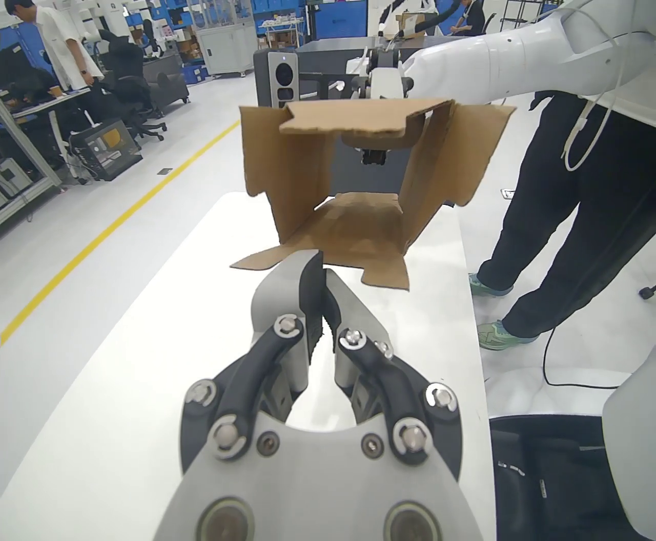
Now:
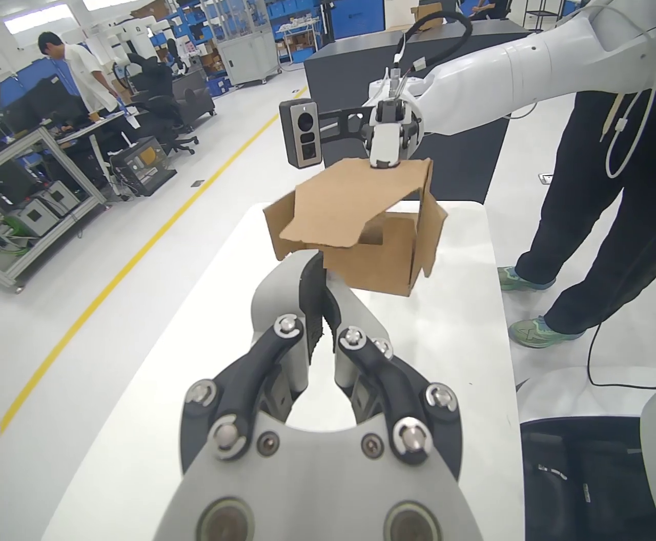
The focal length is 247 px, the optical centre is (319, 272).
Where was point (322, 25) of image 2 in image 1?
[306, 26]
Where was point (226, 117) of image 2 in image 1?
[200, 105]
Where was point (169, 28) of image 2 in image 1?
[146, 9]
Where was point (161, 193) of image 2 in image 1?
[124, 179]
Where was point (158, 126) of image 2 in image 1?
[125, 109]
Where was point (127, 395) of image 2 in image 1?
[72, 392]
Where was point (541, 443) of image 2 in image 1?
[500, 440]
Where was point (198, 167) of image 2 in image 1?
[167, 155]
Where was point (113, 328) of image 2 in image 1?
[61, 321]
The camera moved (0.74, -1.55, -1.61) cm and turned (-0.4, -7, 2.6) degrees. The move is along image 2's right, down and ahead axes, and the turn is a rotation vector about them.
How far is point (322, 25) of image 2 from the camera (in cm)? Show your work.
Match in image 1: (306, 26)
Lens distortion: too large to triangulate
Depth by eye ≈ 474.4 cm
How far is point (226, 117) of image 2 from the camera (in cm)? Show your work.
Match in image 1: (200, 105)
Lens distortion: too large to triangulate
Depth by eye ≈ 383.8 cm
